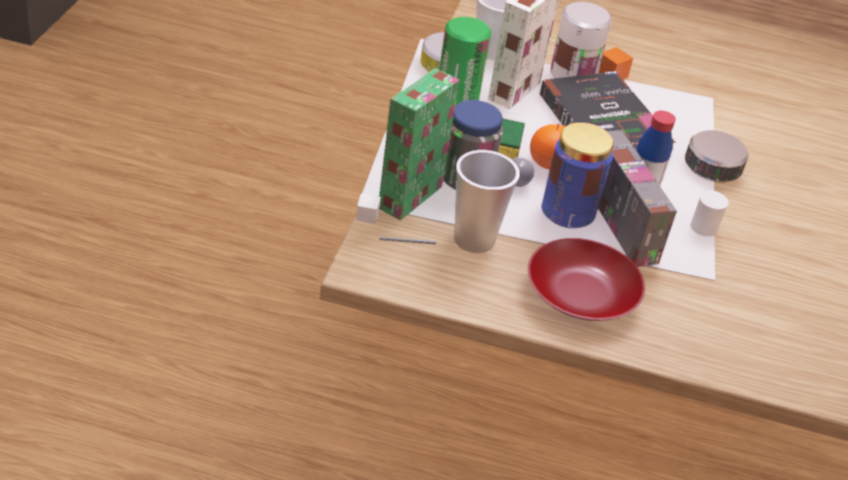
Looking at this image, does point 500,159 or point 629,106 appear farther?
point 629,106

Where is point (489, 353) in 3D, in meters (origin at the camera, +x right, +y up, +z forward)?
(0.129, -0.223, 2.249)

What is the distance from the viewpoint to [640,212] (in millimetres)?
1416

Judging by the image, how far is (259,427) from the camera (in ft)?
6.706

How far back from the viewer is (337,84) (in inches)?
113.99

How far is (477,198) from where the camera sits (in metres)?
1.367

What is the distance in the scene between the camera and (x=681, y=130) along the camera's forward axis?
1.697 m

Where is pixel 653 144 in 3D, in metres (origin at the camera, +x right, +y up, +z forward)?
(0.295, 0.123, 1.469)

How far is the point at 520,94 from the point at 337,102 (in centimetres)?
120.3

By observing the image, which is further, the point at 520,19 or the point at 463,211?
the point at 520,19

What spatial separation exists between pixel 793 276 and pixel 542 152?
36.5 cm

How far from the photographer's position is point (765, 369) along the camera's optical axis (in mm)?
1343

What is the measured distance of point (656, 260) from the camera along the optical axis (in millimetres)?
1452

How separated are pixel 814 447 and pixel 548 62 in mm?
937

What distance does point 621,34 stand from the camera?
6.223 feet

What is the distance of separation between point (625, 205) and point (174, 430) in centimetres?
97.3

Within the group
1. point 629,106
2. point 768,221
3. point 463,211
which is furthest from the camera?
point 629,106
